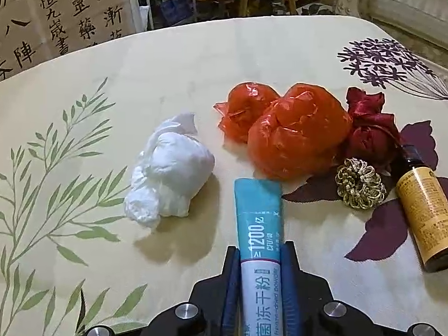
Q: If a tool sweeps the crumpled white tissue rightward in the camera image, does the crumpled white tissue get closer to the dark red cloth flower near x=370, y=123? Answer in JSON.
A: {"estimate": "yes"}
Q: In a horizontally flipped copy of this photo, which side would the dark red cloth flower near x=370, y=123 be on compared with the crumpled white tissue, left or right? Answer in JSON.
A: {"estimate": "left"}
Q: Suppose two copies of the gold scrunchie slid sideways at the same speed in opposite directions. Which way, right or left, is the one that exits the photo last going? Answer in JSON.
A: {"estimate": "left"}
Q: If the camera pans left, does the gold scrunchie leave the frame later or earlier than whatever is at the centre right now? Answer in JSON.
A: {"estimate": "earlier"}
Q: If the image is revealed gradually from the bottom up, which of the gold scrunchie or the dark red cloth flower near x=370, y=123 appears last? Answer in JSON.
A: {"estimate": "the dark red cloth flower"}
